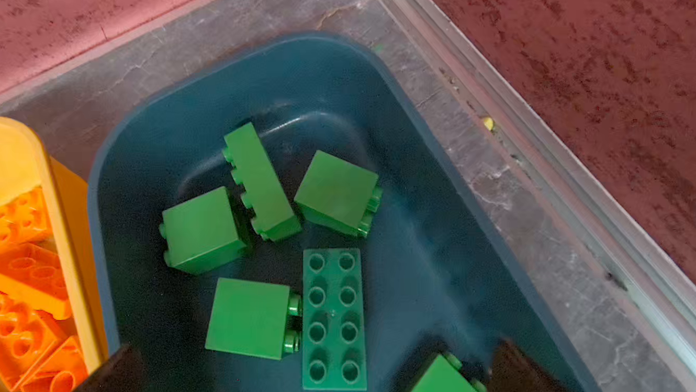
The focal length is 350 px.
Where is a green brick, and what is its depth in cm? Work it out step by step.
Position in the image: (276, 222)
Opposite edges: (231, 132), (282, 239)
Apparent size = sqrt((282 - 231)^2 + (239 - 132)^2) = 119 px
Real size ≈ 6.7 cm
Depth = focal length * real size / apparent size = 350 * 6.7 / 119 = 19.7 cm
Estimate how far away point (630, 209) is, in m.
0.252
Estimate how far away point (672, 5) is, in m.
0.178
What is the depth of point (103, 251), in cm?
16.2
